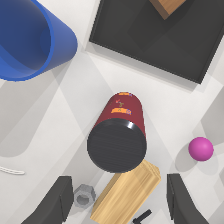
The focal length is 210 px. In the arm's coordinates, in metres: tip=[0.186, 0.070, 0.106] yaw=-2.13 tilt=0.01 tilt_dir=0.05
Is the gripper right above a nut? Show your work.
Nut: pixel (83, 200)
Where the gripper would land: (123, 150)
Gap right in the image ≈ -0.079 m
Gap up in the image ≈ -0.152 m
Image right, in the arm's axes = (cos(yaw), sin(yaw)) = (cos(-2.13), sin(-2.13)) = (-0.531, -0.848)
Image up, in the arm's axes = (-sin(yaw), cos(yaw)) = (0.848, -0.531)
Move = gap right × image right + gap up × image up = -0.079 × (-0.531, -0.848) + (-0.152) × (0.848, -0.531) = (-0.087, 0.148) m
New position = tip + move = (0.186, 0.070) + (-0.087, 0.148) = (0.099, 0.218) m
Distance to move = √((-0.087)² + 0.148²) = 0.172 m
Lined up (within 0.02 m)? 0.172 ≥ 0.02, so no
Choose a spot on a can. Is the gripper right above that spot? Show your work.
Can: pixel (118, 135)
Where the gripper would land: (123, 150)
Gap right in the image ≈ -0.004 m
Gap up in the image ≈ 0.014 m
Image right, in the arm's axes = (cos(yaw), sin(yaw)) = (cos(-2.13), sin(-2.13)) = (-0.531, -0.848)
Image up, in the arm's axes = (-sin(yaw), cos(yaw)) = (0.848, -0.531)
Move = gap right × image right + gap up × image up = -0.004 × (-0.531, -0.848) + 0.014 × (0.848, -0.531) = (0.014, -0.004) m
New position = tip + move = (0.186, 0.070) + (0.014, -0.004) = (0.200, 0.066) m
Distance to move = √(0.014² + (-0.004)²) = 0.015 m
Lined up (within 0.02 m)? 0.015 < 0.02, so yes
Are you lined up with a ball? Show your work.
Ball: pixel (200, 148)
Where the gripper would land: (123, 150)
Gap right in the image ≈ 0.100 m
Gap up in the image ≈ -0.049 m
Image right, in the arm's axes = (cos(yaw), sin(yaw)) = (cos(-2.13), sin(-2.13)) = (-0.531, -0.848)
Image up, in the arm's axes = (-sin(yaw), cos(yaw)) = (0.848, -0.531)
Move = gap right × image right + gap up × image up = 0.100 × (-0.531, -0.848) + (-0.049) × (0.848, -0.531) = (-0.095, -0.059) m
New position = tip + move = (0.186, 0.070) + (-0.095, -0.059) = (0.091, 0.011) m
Distance to move = √((-0.095)² + (-0.059)²) = 0.112 m
Lined up (within 0.02 m)? 0.112 ≥ 0.02, so no
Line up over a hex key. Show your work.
Hex key: pixel (141, 217)
Where the gripper would land: (123, 150)
Gap right in the image ≈ 0.018 m
Gap up in the image ≈ -0.188 m
Image right, in the arm's axes = (cos(yaw), sin(yaw)) = (cos(-2.13), sin(-2.13)) = (-0.531, -0.848)
Image up, in the arm's axes = (-sin(yaw), cos(yaw)) = (0.848, -0.531)
Move = gap right × image right + gap up × image up = 0.018 × (-0.531, -0.848) + (-0.188) × (0.848, -0.531) = (-0.169, 0.085) m
New position = tip + move = (0.186, 0.070) + (-0.169, 0.085) = (0.017, 0.155) m
Distance to move = √((-0.169)² + 0.085²) = 0.189 m
Already lined up (within 0.02 m)? 0.189 ≥ 0.02, so no
